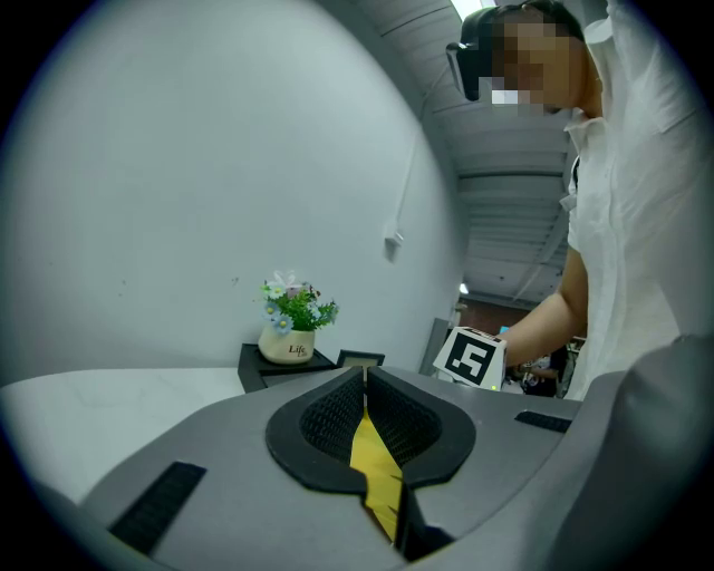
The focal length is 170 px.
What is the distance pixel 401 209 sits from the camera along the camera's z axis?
0.77 metres

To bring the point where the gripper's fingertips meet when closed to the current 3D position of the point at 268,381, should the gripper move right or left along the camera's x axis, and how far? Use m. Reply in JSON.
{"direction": "left", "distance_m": 0.175}

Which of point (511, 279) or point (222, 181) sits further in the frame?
point (511, 279)

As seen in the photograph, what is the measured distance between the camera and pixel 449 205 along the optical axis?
1.33 meters

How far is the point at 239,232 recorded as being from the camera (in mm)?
327

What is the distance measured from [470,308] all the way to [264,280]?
213.29 inches

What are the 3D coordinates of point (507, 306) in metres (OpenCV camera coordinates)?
(4.127, 0.592, 3.817)

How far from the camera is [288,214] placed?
404 mm

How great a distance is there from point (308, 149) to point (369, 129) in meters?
0.34

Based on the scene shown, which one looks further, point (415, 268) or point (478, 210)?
point (478, 210)

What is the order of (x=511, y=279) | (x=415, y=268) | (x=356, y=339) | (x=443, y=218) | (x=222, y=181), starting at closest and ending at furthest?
(x=222, y=181), (x=356, y=339), (x=415, y=268), (x=443, y=218), (x=511, y=279)

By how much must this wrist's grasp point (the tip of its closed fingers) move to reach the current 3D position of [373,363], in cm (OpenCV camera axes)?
(3.4, 18.6, 37.9)

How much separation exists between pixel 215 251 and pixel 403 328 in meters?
0.97

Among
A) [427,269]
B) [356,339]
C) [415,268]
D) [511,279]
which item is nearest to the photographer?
[356,339]

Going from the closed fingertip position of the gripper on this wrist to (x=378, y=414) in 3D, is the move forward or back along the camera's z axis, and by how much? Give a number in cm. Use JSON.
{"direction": "back", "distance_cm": 2.1}

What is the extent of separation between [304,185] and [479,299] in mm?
5299

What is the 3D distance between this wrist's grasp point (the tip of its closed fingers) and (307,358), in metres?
0.30

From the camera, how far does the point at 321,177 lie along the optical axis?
44.9cm

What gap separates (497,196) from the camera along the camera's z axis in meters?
1.33

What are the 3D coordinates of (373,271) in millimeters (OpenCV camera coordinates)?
(57, -56, 695)

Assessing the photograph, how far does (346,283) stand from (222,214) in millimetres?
421

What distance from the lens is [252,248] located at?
0.36m

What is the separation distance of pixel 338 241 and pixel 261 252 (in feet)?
0.81

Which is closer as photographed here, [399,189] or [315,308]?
[315,308]

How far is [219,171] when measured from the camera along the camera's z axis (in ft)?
0.86

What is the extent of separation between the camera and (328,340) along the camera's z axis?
57.7cm

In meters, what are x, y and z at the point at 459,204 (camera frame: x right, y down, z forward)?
(1.099, -0.889, 1.600)
